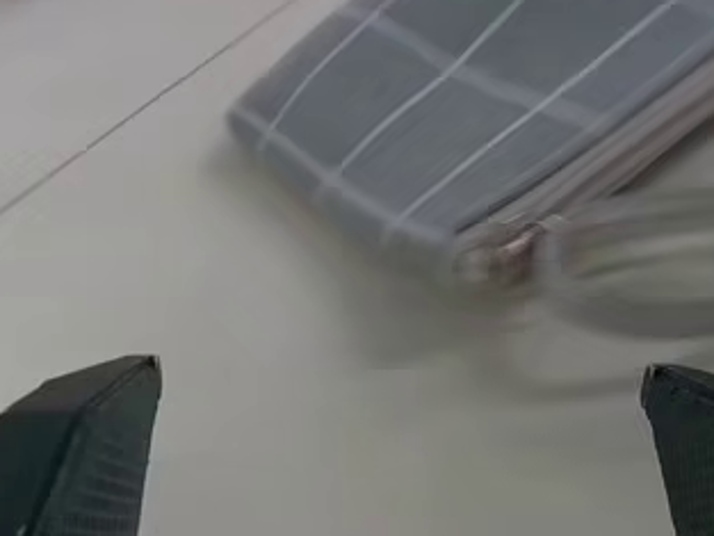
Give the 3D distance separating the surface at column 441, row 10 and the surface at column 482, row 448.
0.126 metres.

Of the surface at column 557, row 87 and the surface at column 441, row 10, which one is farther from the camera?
The surface at column 441, row 10.

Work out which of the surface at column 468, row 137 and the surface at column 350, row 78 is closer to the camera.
The surface at column 468, row 137.

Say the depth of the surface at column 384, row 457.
0.157 metres.

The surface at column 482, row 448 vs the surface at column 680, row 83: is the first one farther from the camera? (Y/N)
N.

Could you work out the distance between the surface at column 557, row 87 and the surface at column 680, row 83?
0.026 metres.

